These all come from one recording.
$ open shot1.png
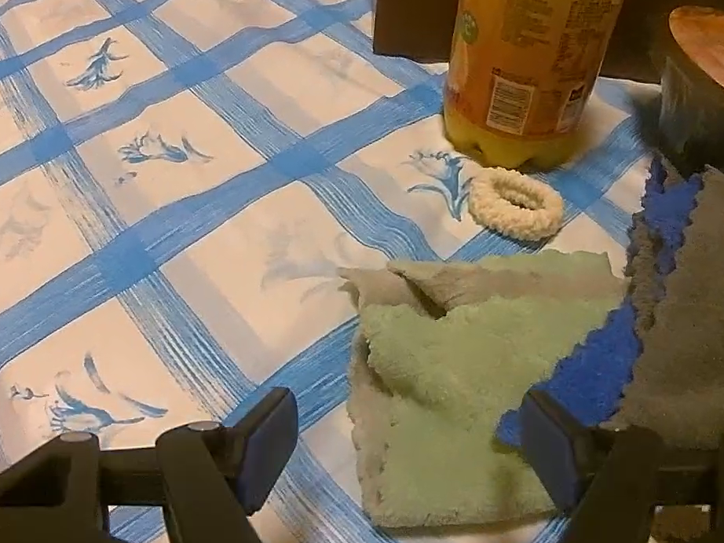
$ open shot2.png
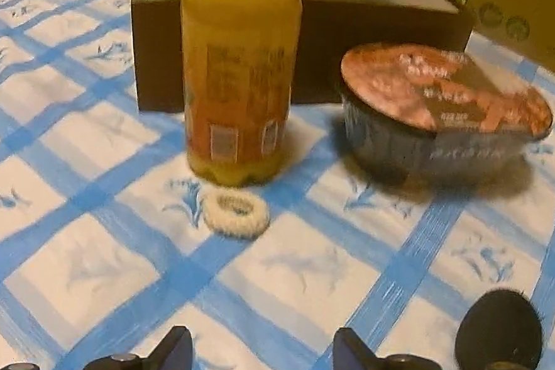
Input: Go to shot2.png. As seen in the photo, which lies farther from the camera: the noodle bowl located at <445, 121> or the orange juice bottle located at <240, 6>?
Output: the noodle bowl
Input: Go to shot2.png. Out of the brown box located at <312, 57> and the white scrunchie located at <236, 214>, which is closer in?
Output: the white scrunchie
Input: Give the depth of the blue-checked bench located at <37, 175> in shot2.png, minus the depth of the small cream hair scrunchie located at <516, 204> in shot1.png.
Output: 6 cm
